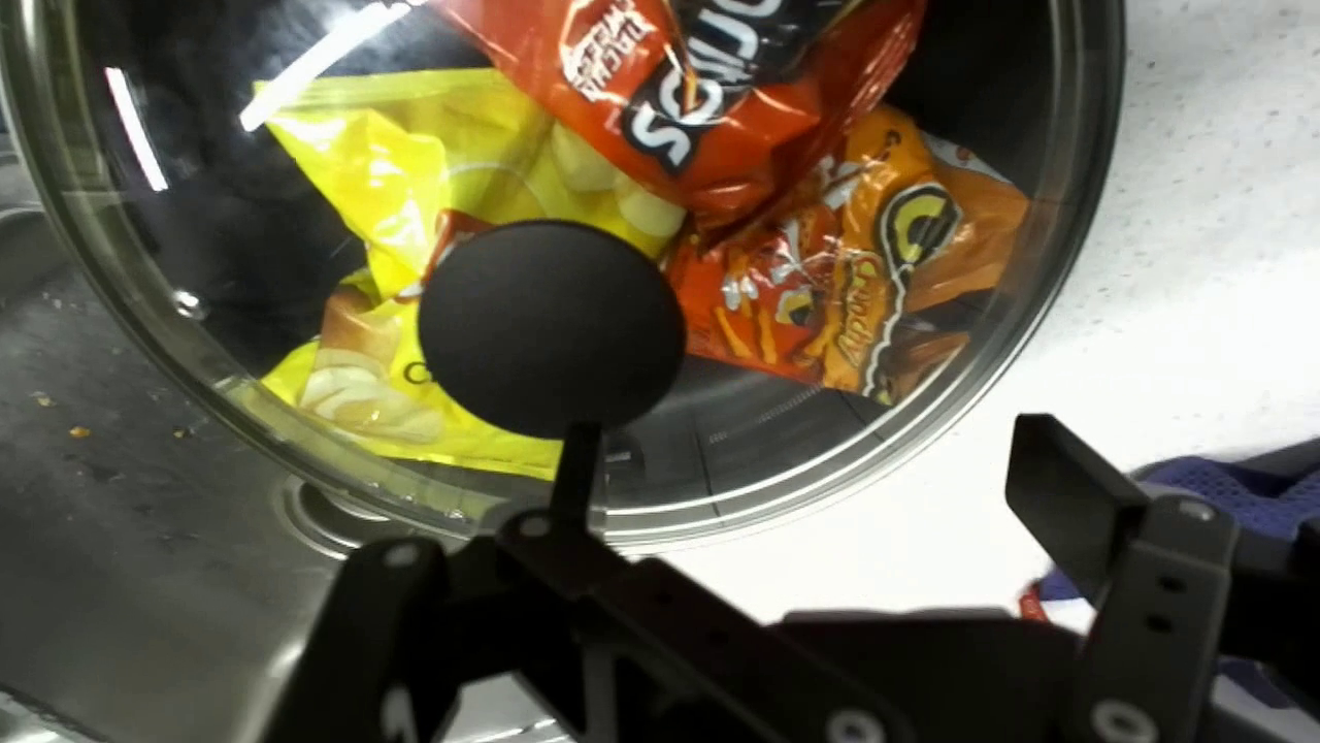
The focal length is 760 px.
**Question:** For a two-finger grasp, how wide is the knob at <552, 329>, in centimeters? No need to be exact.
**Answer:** Close to 6 cm.

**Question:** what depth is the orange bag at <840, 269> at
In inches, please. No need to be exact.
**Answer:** About 9 in from the camera.

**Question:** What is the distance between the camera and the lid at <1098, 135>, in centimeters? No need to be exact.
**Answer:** I'd estimate 20 cm.

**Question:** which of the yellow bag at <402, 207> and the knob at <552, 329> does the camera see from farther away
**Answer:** Looks like the yellow bag.

